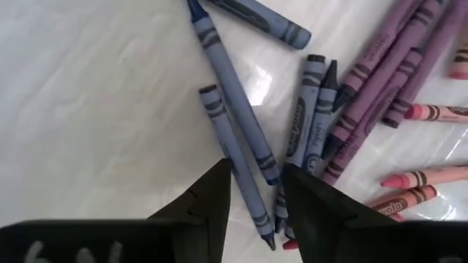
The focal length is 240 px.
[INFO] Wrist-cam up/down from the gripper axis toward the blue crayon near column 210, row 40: Up.
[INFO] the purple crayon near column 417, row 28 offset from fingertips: Right: 8.4 cm; up: 6.4 cm; forward: 3.7 cm.
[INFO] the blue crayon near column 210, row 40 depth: 10.4 cm.
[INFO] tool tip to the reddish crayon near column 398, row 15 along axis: 4.0 cm.
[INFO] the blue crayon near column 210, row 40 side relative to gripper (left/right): Left.
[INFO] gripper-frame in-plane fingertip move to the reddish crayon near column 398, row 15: Right: 7.4 cm; up: 7.0 cm.
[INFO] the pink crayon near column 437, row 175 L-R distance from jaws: Right: 10.8 cm.
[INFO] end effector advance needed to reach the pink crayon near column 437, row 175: 2.4 cm.
